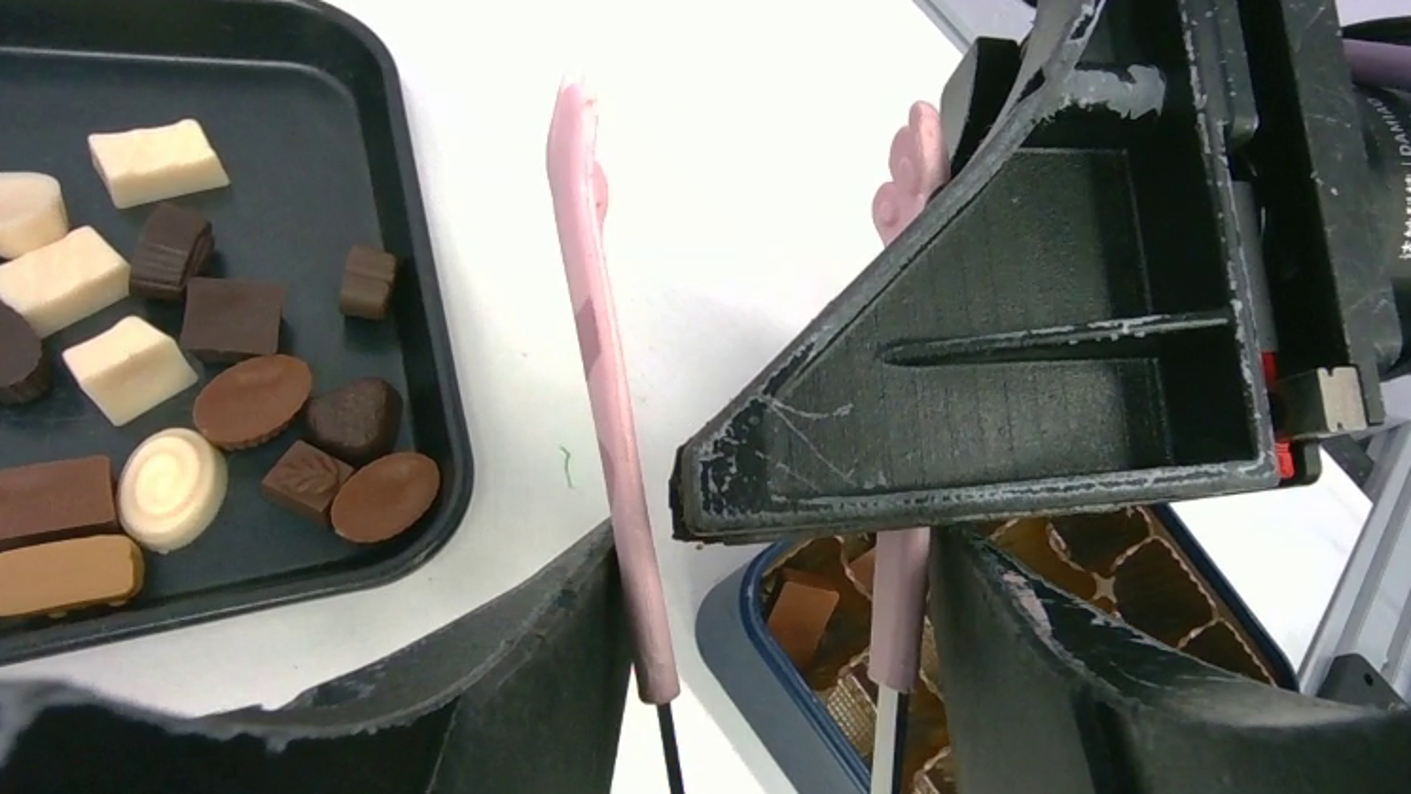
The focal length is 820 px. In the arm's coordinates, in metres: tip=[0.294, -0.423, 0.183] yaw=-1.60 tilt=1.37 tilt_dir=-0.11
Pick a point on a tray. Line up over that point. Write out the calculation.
Tray: pixel (116, 55)
Spot straight below the gripper: (784, 531)
Offset right in the image ≈ -0.210 m
Offset up in the image ≈ 0.215 m
Image right, in the arm's axes = (cos(yaw), sin(yaw)) = (cos(-1.60), sin(-1.60)) = (-0.029, -1.000)
Image up, in the arm's axes = (-sin(yaw), cos(yaw)) = (1.000, -0.029)
Move = offset right × image right + offset up × image up = -0.210 × (-0.029, -1.000) + 0.215 × (1.000, -0.029) = (0.221, 0.204) m
Target = tip + move = (0.294, -0.423) + (0.221, 0.204) = (0.515, -0.219) m
Length of the move = √(0.221² + 0.204²) = 0.301 m
Lined up before moving (within 0.02 m)? 0.301 ≥ 0.02, so no
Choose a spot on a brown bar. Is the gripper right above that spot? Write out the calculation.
Brown bar: pixel (42, 501)
Spot straight below the gripper: (784, 531)
Offset right in the image ≈ -0.172 m
Offset up in the image ≈ 0.038 m
Image right, in the arm's axes = (cos(yaw), sin(yaw)) = (cos(-1.60), sin(-1.60)) = (-0.029, -1.000)
Image up, in the arm's axes = (-sin(yaw), cos(yaw)) = (1.000, -0.029)
Move = offset right × image right + offset up × image up = -0.172 × (-0.029, -1.000) + 0.038 × (1.000, -0.029) = (0.043, 0.171) m
Target = tip + move = (0.294, -0.423) + (0.043, 0.171) = (0.337, -0.252) m
Length of the move = √(0.043² + 0.171²) = 0.176 m
Lined up (within 0.02 m)? 0.176 ≥ 0.02, so no
